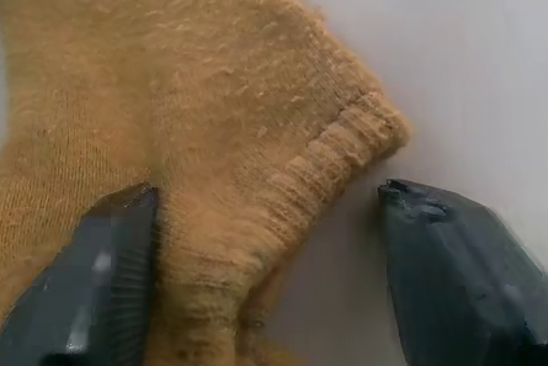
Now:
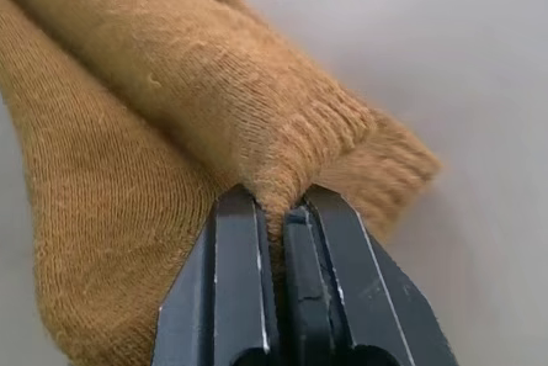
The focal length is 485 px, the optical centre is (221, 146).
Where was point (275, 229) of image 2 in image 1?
moved
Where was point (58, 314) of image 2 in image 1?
moved
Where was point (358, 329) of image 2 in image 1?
on the gripper
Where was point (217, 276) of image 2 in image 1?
on the gripper
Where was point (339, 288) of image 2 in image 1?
on the gripper
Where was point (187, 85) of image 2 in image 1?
moved
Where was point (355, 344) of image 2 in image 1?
on the gripper
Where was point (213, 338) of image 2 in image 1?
on the gripper
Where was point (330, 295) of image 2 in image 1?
on the gripper
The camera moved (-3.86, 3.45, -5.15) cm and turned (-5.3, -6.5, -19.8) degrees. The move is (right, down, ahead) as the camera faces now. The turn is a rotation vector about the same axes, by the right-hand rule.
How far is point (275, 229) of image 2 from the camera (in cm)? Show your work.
Match in image 1: it moved, so can't triangulate
Depth ≈ 7.7 cm
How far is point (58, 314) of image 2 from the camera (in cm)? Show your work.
Match in image 1: it moved, so can't triangulate
Depth ≈ 8.6 cm
